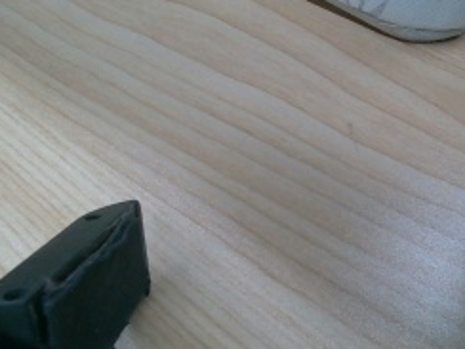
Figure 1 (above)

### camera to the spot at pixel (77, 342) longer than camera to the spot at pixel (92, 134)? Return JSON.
{"answer": false}

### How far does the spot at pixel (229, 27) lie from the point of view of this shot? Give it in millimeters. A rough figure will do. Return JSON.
{"answer_mm": 141}

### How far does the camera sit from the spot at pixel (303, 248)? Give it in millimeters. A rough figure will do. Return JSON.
{"answer_mm": 101}

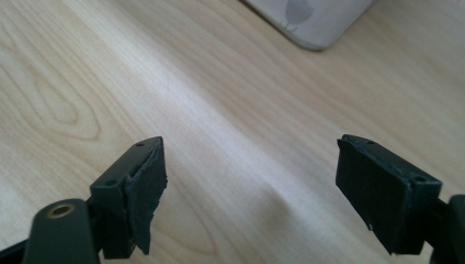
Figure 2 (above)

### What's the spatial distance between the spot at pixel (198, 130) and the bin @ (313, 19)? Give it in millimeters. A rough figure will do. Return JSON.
{"answer_mm": 105}

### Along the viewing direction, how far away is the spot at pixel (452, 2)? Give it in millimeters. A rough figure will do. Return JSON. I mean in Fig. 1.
{"answer_mm": 112}

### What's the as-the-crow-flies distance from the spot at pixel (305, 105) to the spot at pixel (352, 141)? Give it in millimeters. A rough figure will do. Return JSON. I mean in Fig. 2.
{"answer_mm": 69}

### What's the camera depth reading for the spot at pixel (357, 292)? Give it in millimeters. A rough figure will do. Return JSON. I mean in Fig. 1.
{"answer_mm": 93}

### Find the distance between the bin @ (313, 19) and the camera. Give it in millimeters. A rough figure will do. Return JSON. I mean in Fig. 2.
{"answer_mm": 156}

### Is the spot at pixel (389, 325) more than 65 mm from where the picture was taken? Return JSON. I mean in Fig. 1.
{"answer": true}

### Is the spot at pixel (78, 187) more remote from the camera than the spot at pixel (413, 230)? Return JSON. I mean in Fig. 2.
{"answer": true}

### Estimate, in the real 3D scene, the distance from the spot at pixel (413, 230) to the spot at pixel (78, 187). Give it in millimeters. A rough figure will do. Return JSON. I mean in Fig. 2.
{"answer_mm": 124}

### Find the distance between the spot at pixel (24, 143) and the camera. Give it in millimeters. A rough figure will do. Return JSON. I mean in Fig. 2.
{"answer_mm": 108}

